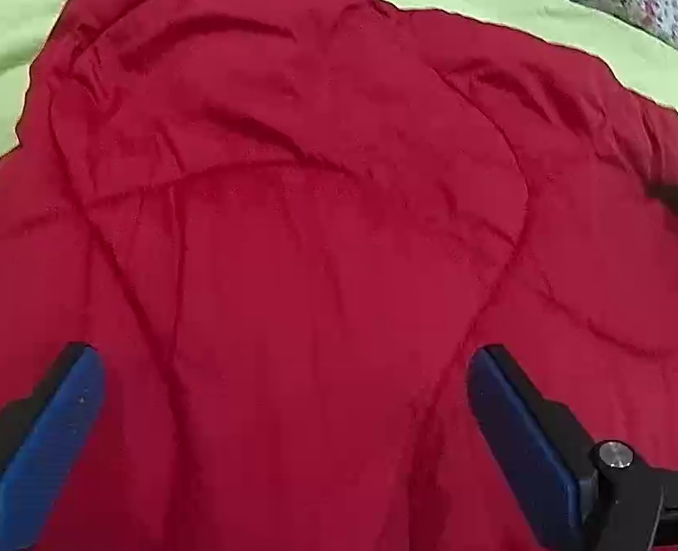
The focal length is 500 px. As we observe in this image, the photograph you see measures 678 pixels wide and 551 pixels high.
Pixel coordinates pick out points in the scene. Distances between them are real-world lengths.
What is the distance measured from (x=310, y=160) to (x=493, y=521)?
5.00 inches

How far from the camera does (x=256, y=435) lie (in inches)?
4.80

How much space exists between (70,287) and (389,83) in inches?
5.60

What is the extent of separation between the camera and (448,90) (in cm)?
21.1

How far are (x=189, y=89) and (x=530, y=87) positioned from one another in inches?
6.55

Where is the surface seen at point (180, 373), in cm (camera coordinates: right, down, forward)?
(-3.9, 2.6, 12.2)

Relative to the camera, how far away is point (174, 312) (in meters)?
0.128

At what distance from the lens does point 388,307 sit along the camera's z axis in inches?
5.80

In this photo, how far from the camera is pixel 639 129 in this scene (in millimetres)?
249

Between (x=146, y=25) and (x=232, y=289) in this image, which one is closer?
(x=232, y=289)

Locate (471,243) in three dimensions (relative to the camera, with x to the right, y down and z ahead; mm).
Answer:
(45, -10, 168)

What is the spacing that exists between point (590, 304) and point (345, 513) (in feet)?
0.380

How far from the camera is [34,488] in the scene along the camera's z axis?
0.232 feet

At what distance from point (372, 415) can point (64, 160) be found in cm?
11.8

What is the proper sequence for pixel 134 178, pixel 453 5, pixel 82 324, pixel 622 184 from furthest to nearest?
pixel 453 5, pixel 622 184, pixel 134 178, pixel 82 324

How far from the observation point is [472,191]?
17.9cm

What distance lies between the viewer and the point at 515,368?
0.104 m

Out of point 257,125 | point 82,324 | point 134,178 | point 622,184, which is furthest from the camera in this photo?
point 622,184

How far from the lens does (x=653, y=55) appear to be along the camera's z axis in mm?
516

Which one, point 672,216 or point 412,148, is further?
point 672,216

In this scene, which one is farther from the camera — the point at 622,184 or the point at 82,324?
the point at 622,184

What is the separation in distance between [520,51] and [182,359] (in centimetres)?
22.4

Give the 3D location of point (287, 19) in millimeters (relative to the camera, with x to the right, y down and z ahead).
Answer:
(-19, -102, 184)
